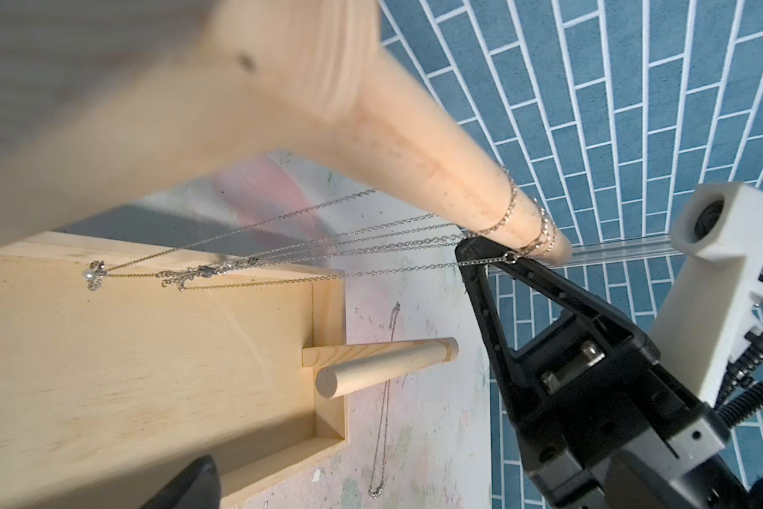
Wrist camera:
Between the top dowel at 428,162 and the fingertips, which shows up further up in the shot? the top dowel at 428,162
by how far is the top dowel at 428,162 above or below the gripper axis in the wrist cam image 2.6 inches up
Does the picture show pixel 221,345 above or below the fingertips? above
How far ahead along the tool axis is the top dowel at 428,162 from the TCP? 0.2 inches
